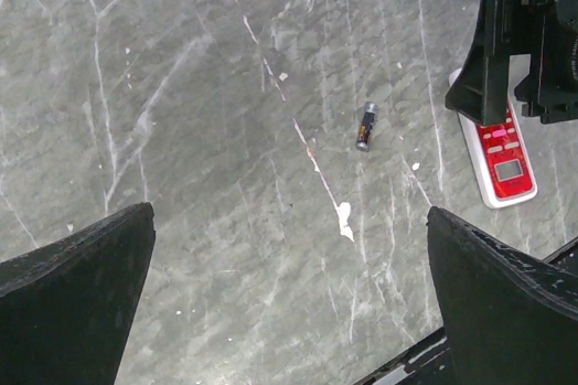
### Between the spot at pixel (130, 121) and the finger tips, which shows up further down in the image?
In the image, the finger tips appear further down.

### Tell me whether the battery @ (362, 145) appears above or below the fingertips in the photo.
The battery @ (362, 145) appears above the fingertips in the photo.

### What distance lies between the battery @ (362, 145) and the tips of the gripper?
Distance is 27.0 centimetres.

